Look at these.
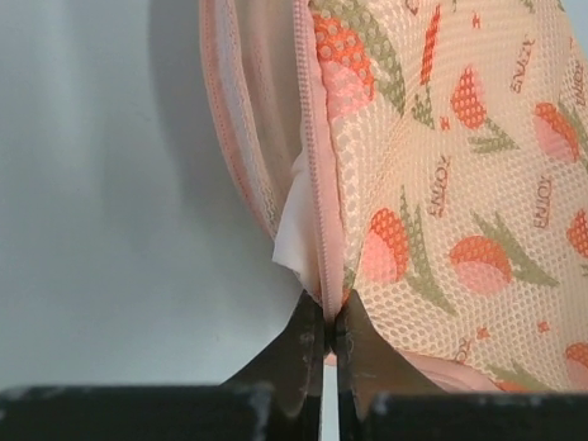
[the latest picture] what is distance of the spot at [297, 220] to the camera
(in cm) 12.2
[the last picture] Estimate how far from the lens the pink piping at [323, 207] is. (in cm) 11.9
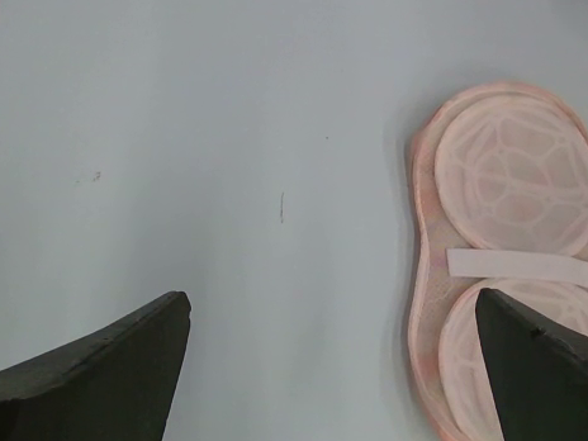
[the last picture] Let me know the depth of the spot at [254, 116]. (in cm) 40.1
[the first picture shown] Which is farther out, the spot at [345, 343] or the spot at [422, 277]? spot at [422, 277]
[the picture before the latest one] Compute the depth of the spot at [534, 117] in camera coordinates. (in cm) 21.8
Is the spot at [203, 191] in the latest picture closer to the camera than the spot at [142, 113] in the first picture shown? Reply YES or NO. NO
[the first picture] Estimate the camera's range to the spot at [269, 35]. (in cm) 13.8
